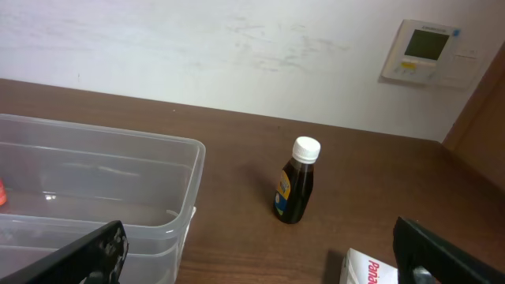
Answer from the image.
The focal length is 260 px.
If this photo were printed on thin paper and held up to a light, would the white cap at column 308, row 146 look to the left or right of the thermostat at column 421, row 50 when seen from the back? right
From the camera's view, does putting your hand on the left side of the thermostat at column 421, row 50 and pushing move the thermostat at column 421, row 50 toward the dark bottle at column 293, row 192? no
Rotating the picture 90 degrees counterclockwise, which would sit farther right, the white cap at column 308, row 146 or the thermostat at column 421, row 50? the white cap
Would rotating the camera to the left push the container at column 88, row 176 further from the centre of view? no
